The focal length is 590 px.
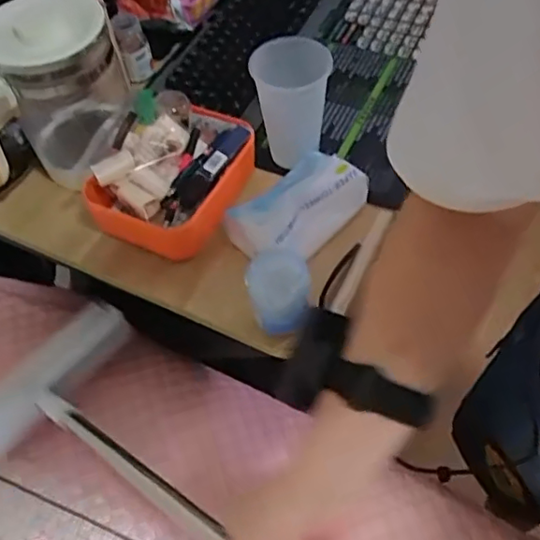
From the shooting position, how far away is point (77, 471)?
683 mm

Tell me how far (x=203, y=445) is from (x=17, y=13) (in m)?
0.50

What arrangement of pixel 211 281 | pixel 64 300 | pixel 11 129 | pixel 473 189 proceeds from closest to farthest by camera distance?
pixel 473 189 < pixel 211 281 < pixel 11 129 < pixel 64 300

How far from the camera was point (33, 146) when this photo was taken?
71.0cm

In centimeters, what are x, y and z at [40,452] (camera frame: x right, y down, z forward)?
(-26.3, 20.7, 69.3)

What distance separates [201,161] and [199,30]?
33.0 cm

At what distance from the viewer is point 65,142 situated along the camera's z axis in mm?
713

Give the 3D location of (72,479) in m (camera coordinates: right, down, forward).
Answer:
(-0.222, 0.233, 0.680)

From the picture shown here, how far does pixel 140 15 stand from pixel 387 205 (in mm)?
447

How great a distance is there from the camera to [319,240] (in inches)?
24.86

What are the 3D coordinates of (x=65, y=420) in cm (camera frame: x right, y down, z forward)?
(-21.6, 15.8, 64.0)

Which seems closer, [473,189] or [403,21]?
[473,189]

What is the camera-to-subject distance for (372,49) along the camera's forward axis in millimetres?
841

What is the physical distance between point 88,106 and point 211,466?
431 mm

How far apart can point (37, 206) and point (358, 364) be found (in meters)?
0.49

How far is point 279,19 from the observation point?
33.05 inches

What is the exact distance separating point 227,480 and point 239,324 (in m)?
0.18

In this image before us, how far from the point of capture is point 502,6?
0.21 m

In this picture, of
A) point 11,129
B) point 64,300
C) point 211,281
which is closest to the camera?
point 211,281

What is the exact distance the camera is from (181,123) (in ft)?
2.24

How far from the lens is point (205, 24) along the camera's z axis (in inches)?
33.47

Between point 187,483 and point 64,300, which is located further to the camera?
point 64,300
